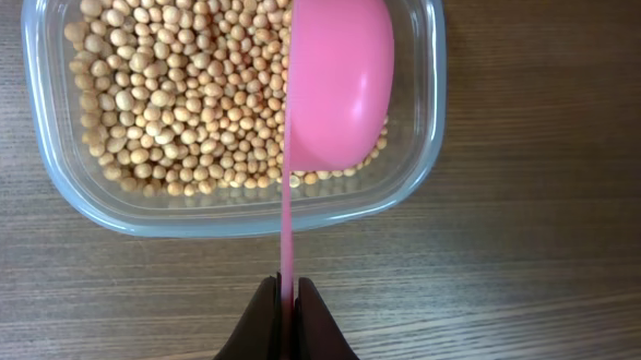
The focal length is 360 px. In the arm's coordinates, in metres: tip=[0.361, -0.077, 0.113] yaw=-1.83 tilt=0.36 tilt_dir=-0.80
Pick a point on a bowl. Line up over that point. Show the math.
Bowl: at (237, 213)
Spot straight below the gripper: (263, 232)
Offset right in the picture ≈ -0.010 m
Offset up in the picture ≈ 0.008 m
Picture right, in the arm's axes = (cos(yaw), sin(yaw)) = (cos(-1.83), sin(-1.83)) = (-0.256, -0.967)
Picture up, in the arm's axes = (-sin(yaw), cos(yaw)) = (0.967, -0.256)
Move = offset right × picture right + offset up × picture up = -0.010 × (-0.256, -0.967) + 0.008 × (0.967, -0.256) = (0.010, 0.008) m
Target = tip + move = (0.361, -0.077) + (0.010, 0.008) = (0.371, -0.069) m
Length of the move = √(0.010² + 0.008²) = 0.013 m
Lined up before the move (within 0.02 m)? 0.013 < 0.02, so yes
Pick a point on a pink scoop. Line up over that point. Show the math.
Pink scoop: at (341, 57)
Spot straight below the gripper: (263, 232)
Offset right in the picture ≈ 0.018 m
Offset up in the picture ≈ 0.065 m
Picture right, in the arm's axes = (cos(yaw), sin(yaw)) = (cos(-1.83), sin(-1.83)) = (-0.256, -0.967)
Picture up, in the arm's axes = (-sin(yaw), cos(yaw)) = (0.967, -0.256)
Move = offset right × picture right + offset up × picture up = 0.018 × (-0.256, -0.967) + 0.065 × (0.967, -0.256) = (0.058, -0.034) m
Target = tip + move = (0.361, -0.077) + (0.058, -0.034) = (0.419, -0.111) m
Length of the move = √(0.058² + (-0.034)²) = 0.067 m
Lined up before the move (within 0.02 m)? 0.067 ≥ 0.02, so no
